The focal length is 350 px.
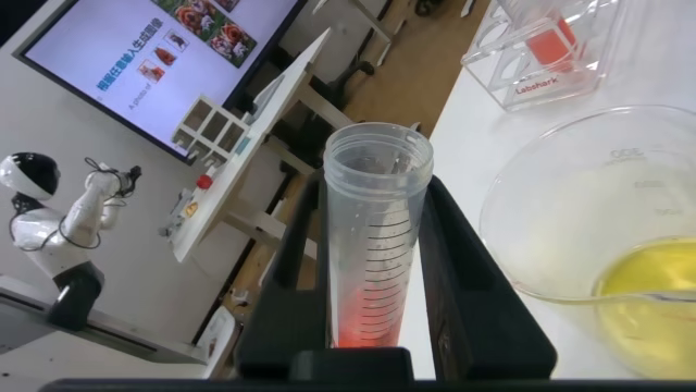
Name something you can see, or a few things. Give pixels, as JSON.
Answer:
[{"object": "beaker", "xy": [609, 207]}, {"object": "clear graduated test tube", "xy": [375, 234]}]

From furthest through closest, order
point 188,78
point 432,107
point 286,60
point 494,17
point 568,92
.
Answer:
point 286,60 → point 188,78 → point 432,107 → point 494,17 → point 568,92

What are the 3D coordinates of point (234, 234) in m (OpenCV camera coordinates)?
(-0.963, 0.351, 3.130)

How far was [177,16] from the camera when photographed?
2533 millimetres

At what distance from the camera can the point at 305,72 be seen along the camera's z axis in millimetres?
1515

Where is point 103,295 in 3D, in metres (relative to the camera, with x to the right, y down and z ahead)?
(-1.789, 0.752, 2.612)

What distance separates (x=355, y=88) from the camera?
3317mm

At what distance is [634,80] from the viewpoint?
25.1 centimetres

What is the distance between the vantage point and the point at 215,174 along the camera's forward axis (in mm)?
1831

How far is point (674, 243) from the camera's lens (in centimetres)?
17.5

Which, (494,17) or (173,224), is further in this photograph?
(173,224)

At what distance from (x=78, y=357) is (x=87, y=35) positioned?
6.538 ft

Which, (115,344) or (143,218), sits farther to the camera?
(143,218)

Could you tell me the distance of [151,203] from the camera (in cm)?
277.0

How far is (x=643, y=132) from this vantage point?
5.12 inches

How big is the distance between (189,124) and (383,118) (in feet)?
4.190

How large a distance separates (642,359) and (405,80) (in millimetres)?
2507

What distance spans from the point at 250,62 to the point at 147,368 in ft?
7.253
